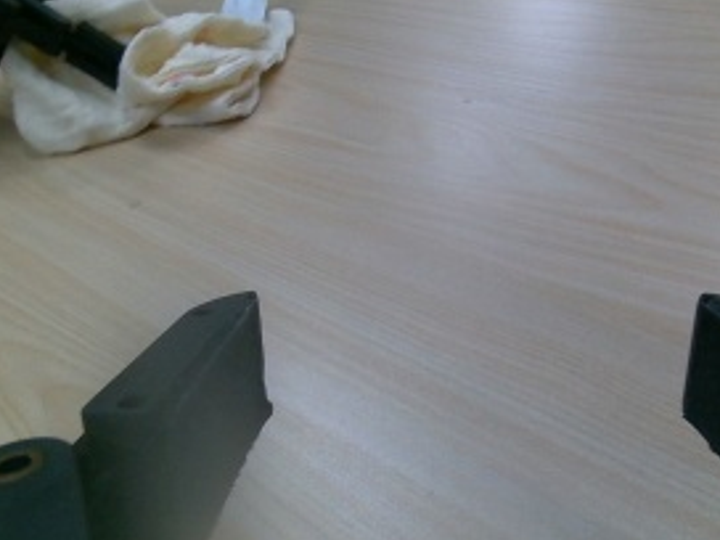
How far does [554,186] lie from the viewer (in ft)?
0.722

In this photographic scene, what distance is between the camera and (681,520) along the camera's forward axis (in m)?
0.125

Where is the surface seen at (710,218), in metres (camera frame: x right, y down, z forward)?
(0.123, -0.018, 0.190)

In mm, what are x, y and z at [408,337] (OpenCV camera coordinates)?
(16, 22, 183)

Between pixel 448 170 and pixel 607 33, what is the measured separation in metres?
0.141

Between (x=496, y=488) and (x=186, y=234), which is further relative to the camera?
(x=186, y=234)

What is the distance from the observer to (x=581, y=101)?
25.8 centimetres

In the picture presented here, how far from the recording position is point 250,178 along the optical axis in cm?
27.0

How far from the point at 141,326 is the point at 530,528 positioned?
0.150 metres

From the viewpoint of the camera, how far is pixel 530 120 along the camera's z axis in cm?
25.7

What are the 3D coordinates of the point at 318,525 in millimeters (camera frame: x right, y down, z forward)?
(-10, 65, 146)

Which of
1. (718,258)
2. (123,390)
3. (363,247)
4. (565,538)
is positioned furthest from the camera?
(363,247)

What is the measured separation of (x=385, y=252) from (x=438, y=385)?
0.207 feet

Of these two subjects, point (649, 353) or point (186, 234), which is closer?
point (649, 353)

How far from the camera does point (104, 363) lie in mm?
205

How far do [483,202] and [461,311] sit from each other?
5.6cm

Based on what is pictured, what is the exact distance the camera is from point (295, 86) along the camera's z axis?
329 mm

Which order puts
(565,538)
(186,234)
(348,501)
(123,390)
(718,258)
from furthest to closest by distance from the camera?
(186,234)
(718,258)
(348,501)
(565,538)
(123,390)

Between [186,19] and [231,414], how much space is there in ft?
0.942

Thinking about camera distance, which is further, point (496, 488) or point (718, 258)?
point (718, 258)

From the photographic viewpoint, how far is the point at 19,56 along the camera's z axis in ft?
1.060

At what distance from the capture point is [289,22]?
1.265 ft

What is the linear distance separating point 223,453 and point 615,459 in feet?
0.339
